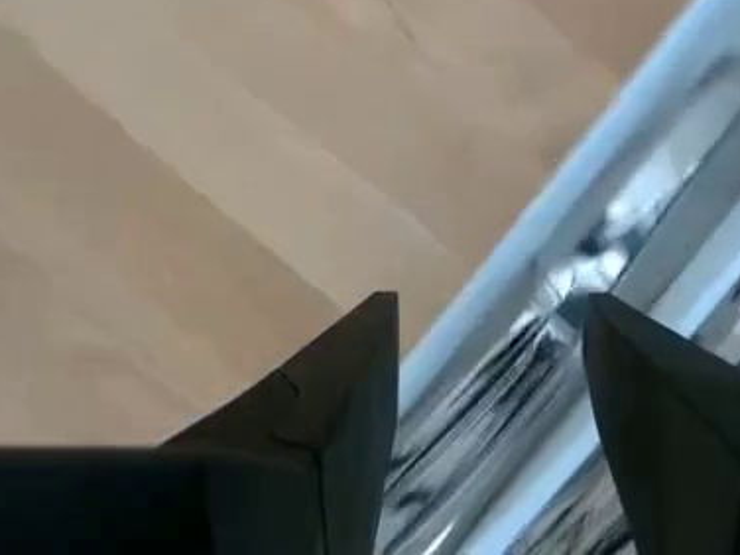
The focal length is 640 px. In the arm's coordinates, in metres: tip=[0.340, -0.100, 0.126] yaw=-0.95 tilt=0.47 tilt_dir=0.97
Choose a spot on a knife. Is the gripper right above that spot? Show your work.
Knife: at (676, 195)
Where the gripper would land: (520, 285)
Error right in the picture ≈ 0.053 m
Error up in the picture ≈ 0.031 m
Picture right, in the arm's axes = (cos(yaw), sin(yaw)) = (cos(-0.95), sin(-0.95)) = (0.582, -0.813)
Picture up, in the arm's axes = (-sin(yaw), cos(yaw)) = (0.813, 0.582)
Move = error right * picture right + error up * picture up = 0.053 * (0.582, -0.813) + 0.031 * (0.813, 0.582) = (0.056, -0.025) m
New position = tip + move = (0.340, -0.100) + (0.056, -0.025) = (0.396, -0.125) m
Distance to move = sqrt(0.056^2 + (-0.025)^2) = 0.061 m
Lined up (within 0.02 m)? 0.061 >= 0.02, so no
